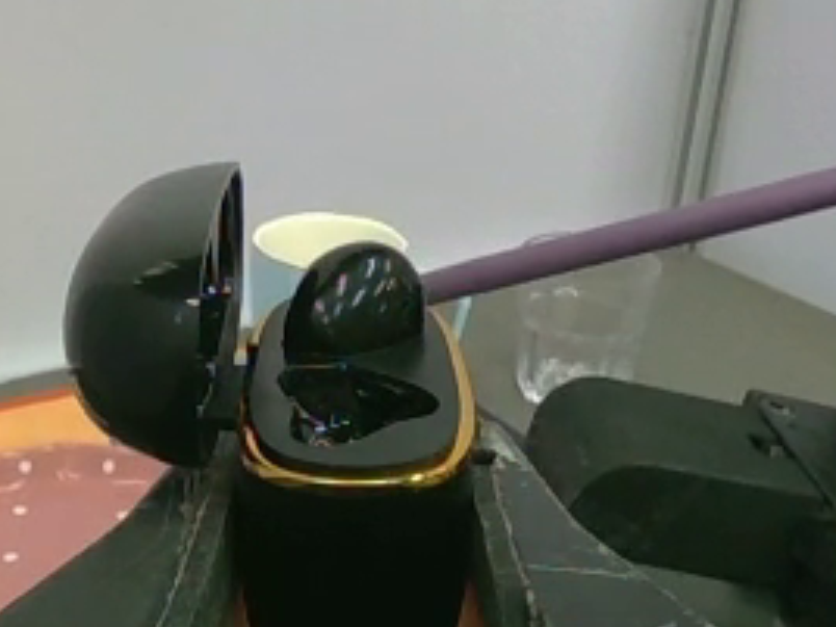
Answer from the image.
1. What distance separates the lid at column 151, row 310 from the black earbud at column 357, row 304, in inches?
roughly 1.3 inches
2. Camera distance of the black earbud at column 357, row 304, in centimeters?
Roughly 13.2 centimeters.
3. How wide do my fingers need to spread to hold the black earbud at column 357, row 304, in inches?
Close to 0.6 inches.
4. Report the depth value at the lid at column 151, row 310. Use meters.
Around 0.105 meters.
